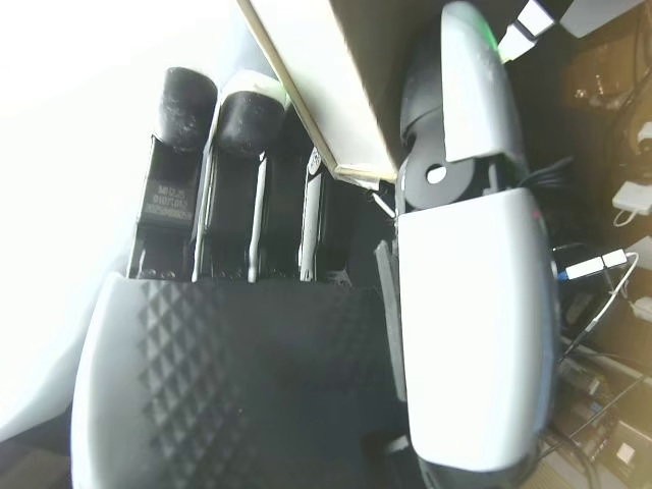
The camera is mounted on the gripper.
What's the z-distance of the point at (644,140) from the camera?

The depth is 22.9 inches.

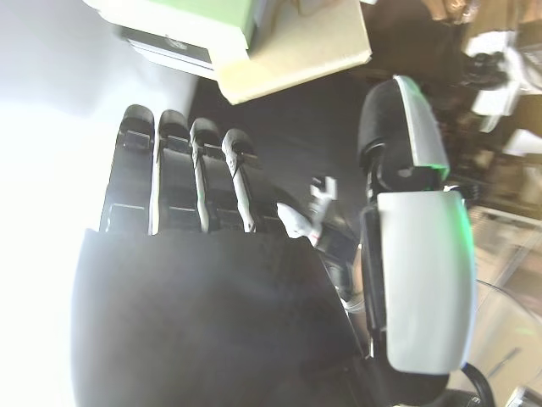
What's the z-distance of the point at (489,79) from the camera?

The depth is 22.1 inches.

